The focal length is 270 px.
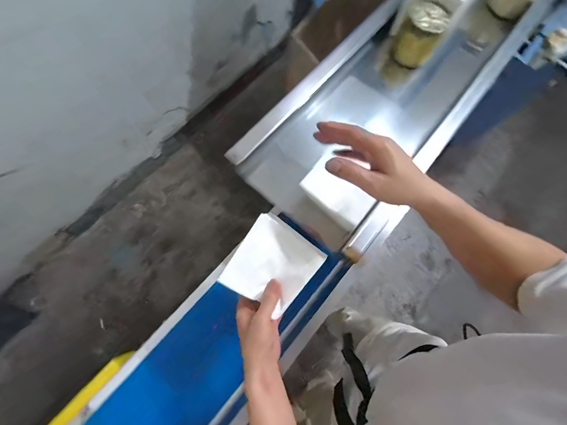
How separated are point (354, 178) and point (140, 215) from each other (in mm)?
1521

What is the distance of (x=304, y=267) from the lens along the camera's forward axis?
1.315 ft

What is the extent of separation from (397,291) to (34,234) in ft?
5.78

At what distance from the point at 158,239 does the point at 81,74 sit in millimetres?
930

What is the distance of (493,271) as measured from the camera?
0.35 metres

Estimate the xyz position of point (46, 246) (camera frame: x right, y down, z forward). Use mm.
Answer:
(-1117, 159, 1272)

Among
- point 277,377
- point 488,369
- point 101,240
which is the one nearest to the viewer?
point 488,369

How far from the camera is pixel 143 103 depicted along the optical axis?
5.085ft

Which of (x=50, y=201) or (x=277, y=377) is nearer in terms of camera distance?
(x=277, y=377)

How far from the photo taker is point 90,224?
1429 mm

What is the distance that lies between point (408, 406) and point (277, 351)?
0.18 m

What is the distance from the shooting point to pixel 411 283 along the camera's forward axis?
4.437ft

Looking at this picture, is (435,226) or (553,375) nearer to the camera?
(553,375)

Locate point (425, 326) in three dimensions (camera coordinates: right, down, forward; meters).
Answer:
(0.718, 0.577, 1.367)

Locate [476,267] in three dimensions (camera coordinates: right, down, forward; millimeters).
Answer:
(262, 75, 365)

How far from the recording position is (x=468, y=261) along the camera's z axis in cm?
36.8

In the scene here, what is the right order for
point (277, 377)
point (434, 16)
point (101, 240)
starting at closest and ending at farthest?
1. point (277, 377)
2. point (434, 16)
3. point (101, 240)

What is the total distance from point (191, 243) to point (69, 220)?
608 millimetres

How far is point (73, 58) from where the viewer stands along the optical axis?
1.32 metres

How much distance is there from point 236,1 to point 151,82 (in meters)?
0.65

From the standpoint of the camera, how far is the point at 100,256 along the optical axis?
1472mm

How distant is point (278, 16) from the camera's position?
1.58 meters

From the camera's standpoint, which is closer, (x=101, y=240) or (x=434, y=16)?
(x=434, y=16)
